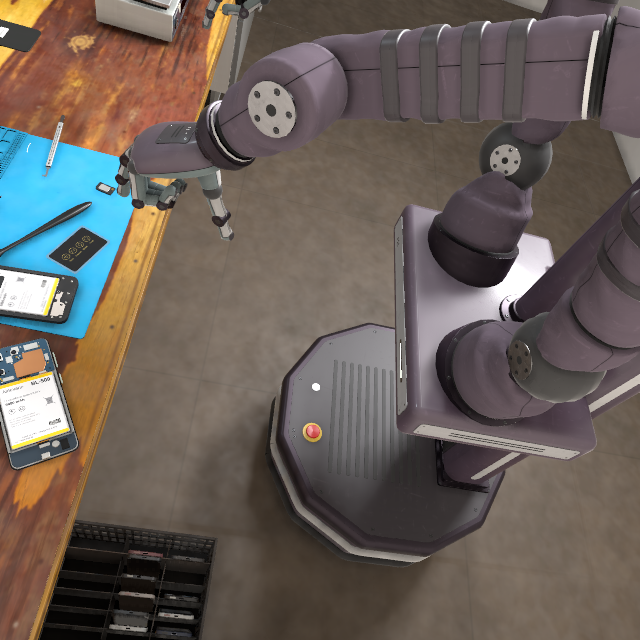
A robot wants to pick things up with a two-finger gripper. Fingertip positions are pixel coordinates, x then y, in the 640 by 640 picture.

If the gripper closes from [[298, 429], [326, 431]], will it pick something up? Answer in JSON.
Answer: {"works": true}

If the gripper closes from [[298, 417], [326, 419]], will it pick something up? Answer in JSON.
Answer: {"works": false, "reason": "misses"}

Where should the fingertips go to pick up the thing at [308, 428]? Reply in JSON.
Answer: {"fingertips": [[309, 418], [315, 446]]}

